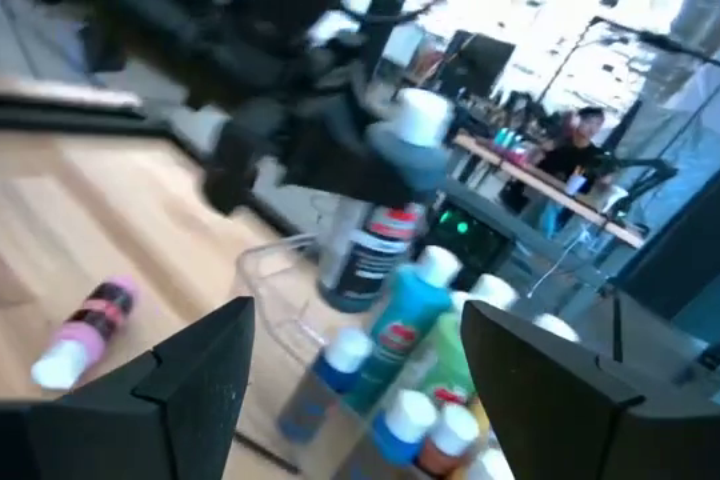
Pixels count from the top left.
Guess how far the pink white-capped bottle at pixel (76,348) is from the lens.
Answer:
~0.291 meters
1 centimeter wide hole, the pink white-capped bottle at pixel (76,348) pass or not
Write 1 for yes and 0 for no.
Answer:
0
